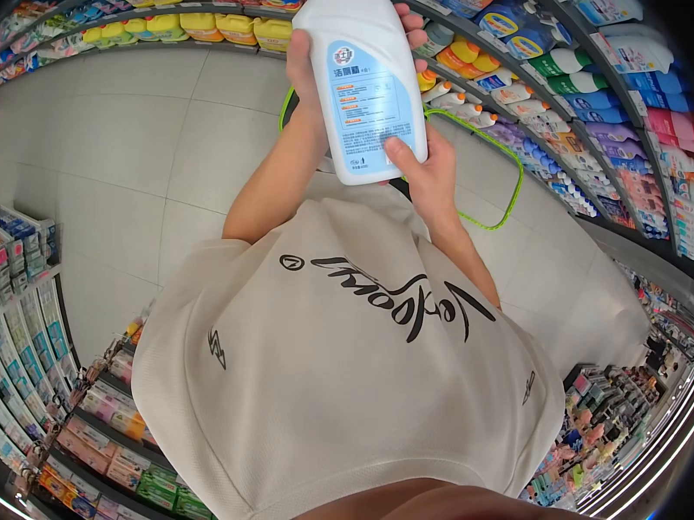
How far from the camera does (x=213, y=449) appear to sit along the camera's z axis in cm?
11.8

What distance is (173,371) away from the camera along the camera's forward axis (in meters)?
0.14

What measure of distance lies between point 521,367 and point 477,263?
185mm

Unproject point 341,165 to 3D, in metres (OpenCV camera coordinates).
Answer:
(-0.005, -0.092, 0.249)

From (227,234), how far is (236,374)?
0.24m

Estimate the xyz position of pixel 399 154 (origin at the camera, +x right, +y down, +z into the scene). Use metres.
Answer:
(0.049, -0.096, 0.226)

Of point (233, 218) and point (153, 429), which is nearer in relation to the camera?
point (153, 429)

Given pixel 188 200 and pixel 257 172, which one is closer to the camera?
pixel 257 172

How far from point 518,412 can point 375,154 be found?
0.874ft

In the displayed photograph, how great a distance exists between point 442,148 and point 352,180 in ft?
0.33

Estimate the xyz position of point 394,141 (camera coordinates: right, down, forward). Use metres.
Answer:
(0.044, -0.106, 0.221)

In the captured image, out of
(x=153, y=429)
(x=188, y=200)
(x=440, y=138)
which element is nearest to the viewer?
(x=153, y=429)

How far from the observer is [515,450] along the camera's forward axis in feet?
0.47

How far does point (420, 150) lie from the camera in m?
0.25

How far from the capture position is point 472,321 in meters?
0.23

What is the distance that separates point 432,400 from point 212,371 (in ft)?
0.48

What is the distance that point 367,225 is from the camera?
340mm

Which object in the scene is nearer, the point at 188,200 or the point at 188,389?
the point at 188,389

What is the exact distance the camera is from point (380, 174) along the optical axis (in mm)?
254

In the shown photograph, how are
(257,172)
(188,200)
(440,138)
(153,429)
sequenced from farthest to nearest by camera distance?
1. (188,200)
2. (257,172)
3. (440,138)
4. (153,429)

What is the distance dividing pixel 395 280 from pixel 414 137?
0.14 m

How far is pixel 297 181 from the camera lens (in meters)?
0.32

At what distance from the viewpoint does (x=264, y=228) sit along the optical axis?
34.5cm
